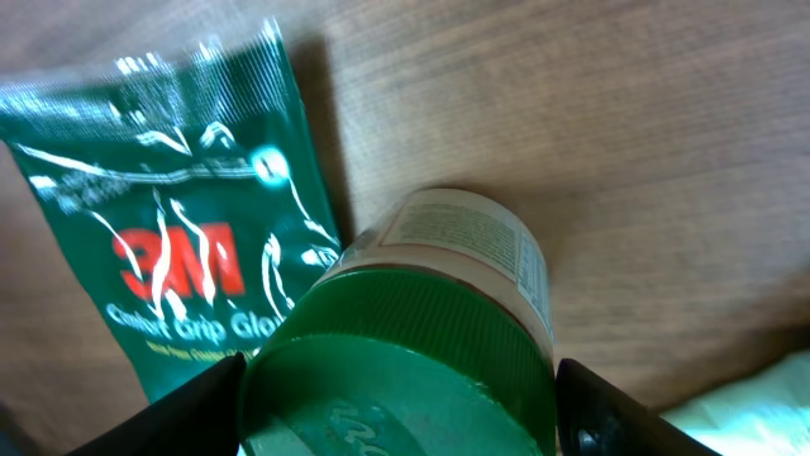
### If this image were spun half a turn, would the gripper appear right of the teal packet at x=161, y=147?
no

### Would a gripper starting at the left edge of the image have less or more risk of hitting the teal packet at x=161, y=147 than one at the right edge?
more

